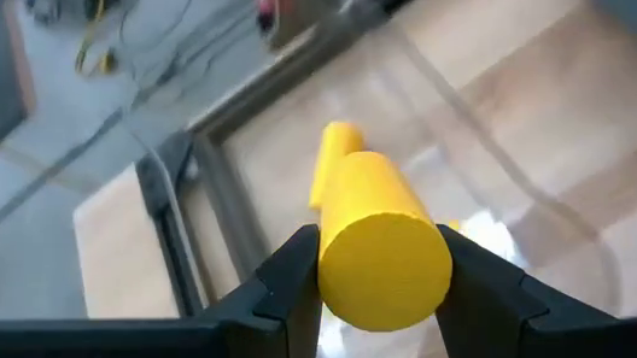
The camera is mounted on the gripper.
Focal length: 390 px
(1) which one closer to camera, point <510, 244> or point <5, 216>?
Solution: That's point <510, 244>.
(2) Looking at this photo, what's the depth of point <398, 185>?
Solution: Close to 0.109 metres.
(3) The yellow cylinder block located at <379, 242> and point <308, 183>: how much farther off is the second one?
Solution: By about 0.224 metres.
